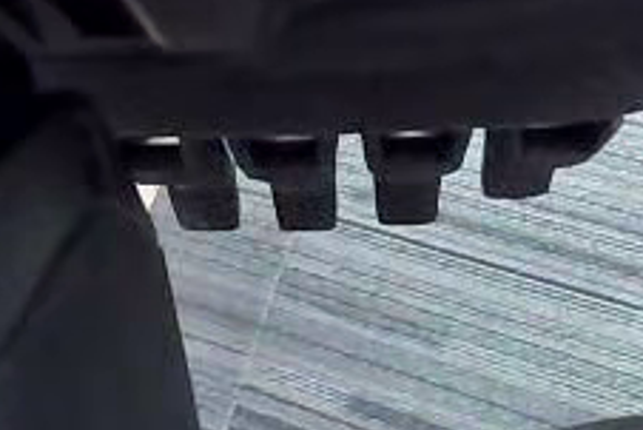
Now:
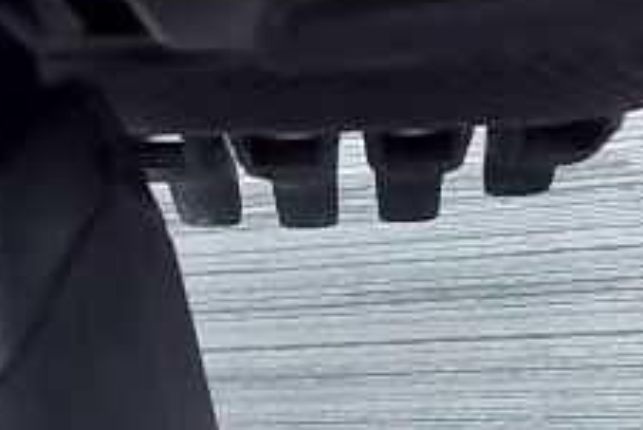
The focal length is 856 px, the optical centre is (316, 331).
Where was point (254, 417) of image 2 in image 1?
hidden
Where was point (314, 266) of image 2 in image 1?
hidden
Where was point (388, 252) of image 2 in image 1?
hidden
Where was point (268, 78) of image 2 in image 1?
on the gripper
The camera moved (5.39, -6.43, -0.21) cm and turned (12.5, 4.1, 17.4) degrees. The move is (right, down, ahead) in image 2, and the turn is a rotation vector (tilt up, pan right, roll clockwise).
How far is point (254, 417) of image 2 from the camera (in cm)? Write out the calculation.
Same point in image 1: hidden, so can't triangulate
Depth ≈ 61.2 cm
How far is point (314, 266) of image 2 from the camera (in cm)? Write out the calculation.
Same point in image 1: hidden, so can't triangulate
Depth ≈ 62.7 cm
